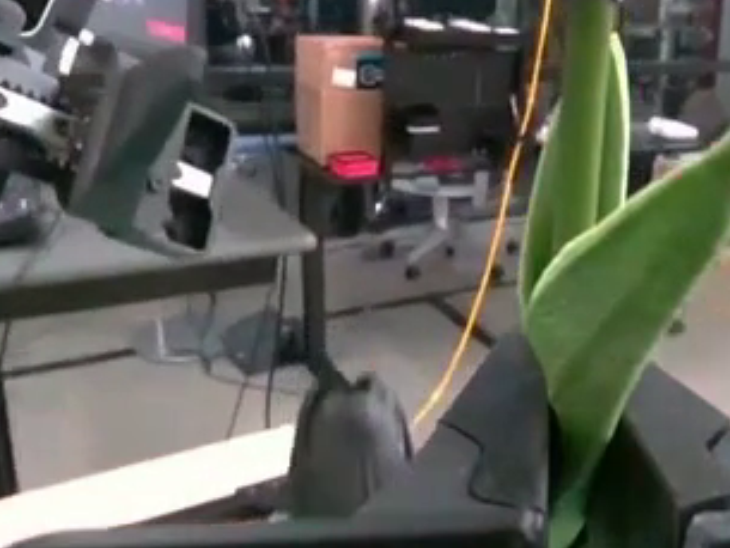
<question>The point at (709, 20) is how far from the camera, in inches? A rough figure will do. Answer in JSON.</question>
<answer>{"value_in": 166}</answer>
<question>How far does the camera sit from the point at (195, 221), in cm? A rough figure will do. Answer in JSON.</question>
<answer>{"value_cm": 30}</answer>
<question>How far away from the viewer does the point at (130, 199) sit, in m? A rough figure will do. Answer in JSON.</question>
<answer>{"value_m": 0.25}</answer>
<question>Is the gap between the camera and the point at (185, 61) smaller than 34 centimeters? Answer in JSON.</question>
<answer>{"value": true}</answer>
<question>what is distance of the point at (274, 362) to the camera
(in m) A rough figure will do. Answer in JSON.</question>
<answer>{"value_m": 2.70}</answer>
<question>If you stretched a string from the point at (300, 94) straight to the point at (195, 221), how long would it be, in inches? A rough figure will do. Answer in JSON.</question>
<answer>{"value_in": 82}</answer>
